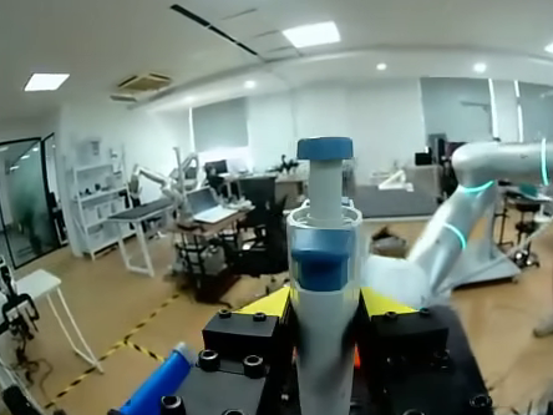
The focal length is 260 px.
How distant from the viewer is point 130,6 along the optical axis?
4.734ft

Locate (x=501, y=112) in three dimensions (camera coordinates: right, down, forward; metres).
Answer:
(4.592, -1.945, 3.753)

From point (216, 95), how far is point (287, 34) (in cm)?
275.4

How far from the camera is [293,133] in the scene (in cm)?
531.1

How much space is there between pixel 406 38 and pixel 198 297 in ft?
12.779

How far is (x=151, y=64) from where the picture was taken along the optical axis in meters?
2.856

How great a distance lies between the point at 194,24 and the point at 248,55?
1.279m

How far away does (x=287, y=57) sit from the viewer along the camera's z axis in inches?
136.17

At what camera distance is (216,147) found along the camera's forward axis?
595.4 centimetres

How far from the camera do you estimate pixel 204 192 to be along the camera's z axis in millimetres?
2511

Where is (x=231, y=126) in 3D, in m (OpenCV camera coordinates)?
(-1.061, -1.788, 5.713)

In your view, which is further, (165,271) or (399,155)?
(399,155)

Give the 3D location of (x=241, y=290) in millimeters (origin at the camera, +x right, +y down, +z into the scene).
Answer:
(-359, 802, 2461)

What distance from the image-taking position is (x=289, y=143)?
5.384 meters

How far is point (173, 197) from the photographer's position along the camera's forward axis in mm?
2748

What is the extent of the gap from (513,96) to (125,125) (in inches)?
320.92

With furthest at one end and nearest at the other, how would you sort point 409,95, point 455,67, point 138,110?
point 138,110 → point 409,95 → point 455,67

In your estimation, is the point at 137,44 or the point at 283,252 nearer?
the point at 283,252

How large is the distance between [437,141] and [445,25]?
2.672 metres

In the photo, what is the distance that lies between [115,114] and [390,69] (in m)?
5.227

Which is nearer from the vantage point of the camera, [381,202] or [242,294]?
[381,202]

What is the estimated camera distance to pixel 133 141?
15.659 ft

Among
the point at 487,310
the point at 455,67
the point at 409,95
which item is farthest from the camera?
the point at 409,95
